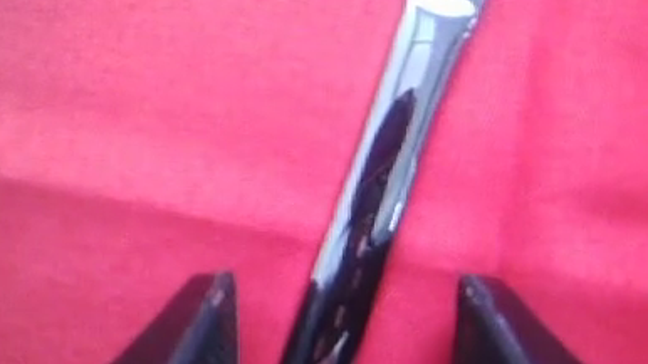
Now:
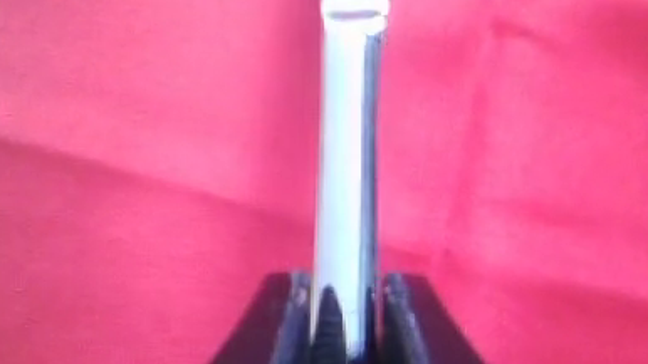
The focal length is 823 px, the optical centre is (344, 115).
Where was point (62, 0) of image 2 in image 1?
out of view
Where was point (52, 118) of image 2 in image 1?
[34, 132]
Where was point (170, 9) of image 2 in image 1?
out of view
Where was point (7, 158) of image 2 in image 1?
out of view
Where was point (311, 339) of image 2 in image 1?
on the gripper
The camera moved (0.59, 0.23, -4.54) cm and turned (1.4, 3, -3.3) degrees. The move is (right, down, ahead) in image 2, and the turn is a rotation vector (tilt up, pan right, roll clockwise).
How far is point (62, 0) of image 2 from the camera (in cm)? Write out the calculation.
Match in image 1: out of view, so can't triangulate
Depth by eye ≈ 16.7 cm
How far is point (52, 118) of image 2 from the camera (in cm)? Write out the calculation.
Match in image 1: (34, 132)
Lens distortion: small
Corrected for the turn = (34, 132) rotated by (-1.4, -3, 3.3) degrees = (-17, 133)
Parallax in x = -17 - 52 = -69 px
Pixels from centre = -17 - 344 = -361 px
Depth = (focal length · move right - pixels from centre · move ahead) / parallax = (823 · 0.59 - (-361) · (-4.54)) / (-69) = (485.57 - 1638.94) / (-69) = -1153.37 / (-69) = 16.7 cm
